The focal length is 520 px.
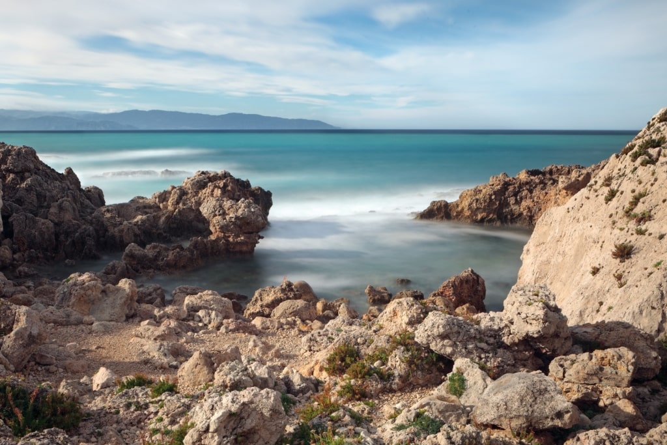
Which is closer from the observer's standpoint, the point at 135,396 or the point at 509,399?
the point at 509,399

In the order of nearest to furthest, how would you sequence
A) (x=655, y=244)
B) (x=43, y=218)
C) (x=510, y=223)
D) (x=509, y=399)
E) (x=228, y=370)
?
(x=509, y=399), (x=228, y=370), (x=655, y=244), (x=43, y=218), (x=510, y=223)

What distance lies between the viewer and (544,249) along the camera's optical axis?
15.7 meters

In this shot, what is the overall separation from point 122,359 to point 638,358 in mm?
10174

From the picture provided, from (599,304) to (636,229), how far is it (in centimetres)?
220

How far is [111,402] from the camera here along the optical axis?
864 centimetres

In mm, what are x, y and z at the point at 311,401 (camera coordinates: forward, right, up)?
(9070, -382, -3125)

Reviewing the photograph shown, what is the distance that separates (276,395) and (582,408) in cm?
488

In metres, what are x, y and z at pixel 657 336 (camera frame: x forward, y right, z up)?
(10.33, 6.46, -2.27)

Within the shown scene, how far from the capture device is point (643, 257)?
11.7 meters

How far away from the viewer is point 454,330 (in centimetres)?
956

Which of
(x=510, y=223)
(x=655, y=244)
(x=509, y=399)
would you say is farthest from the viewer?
(x=510, y=223)

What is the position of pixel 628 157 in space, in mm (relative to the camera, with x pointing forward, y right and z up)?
(14312, 8162, 1800)

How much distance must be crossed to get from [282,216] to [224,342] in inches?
1051

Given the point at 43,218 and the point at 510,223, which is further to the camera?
the point at 510,223

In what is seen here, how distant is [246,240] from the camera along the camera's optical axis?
84.9 feet

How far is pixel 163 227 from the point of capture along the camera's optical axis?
91.2ft

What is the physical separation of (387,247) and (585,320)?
18.2 metres

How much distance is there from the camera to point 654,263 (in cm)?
1132

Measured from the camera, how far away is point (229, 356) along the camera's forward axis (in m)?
10.3

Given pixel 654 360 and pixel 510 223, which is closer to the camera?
pixel 654 360

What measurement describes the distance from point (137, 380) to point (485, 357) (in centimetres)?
630

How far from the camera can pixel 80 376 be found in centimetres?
1022
